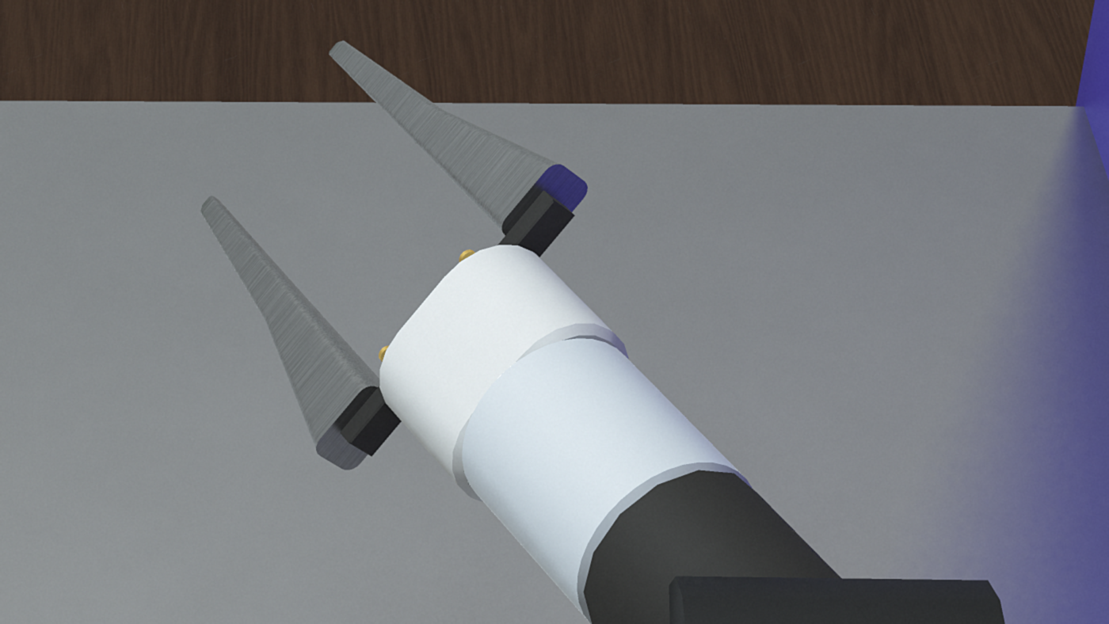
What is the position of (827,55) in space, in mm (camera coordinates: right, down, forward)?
(243, -228, 3088)

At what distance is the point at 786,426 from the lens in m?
1.328

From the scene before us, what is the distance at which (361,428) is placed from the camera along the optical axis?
948 millimetres

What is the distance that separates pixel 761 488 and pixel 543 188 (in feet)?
1.238

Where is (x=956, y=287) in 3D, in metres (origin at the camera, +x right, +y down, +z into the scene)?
(0.162, -0.010, 1.403)

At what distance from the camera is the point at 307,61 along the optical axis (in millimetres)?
3034

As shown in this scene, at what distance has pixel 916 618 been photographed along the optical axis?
0.801 meters

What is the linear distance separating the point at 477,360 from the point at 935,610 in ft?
0.532

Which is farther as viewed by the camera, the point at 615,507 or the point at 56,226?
the point at 56,226

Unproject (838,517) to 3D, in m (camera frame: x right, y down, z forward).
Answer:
(0.105, 0.076, 1.288)

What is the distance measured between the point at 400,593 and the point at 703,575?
1.395 feet

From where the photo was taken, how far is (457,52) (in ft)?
10.032

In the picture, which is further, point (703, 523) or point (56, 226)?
point (56, 226)

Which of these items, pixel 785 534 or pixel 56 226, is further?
pixel 56 226

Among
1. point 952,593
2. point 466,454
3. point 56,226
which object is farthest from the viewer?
point 56,226

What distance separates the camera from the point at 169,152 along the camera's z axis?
4.744 ft

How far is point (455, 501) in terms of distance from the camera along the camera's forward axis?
128.3 centimetres

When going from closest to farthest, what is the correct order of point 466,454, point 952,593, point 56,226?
point 952,593
point 466,454
point 56,226

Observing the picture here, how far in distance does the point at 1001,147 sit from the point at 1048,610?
28.9cm

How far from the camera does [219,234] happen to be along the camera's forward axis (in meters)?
1.019

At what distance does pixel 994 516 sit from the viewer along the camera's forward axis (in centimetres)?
129.4

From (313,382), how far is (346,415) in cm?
1.8

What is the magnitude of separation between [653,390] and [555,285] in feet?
0.158
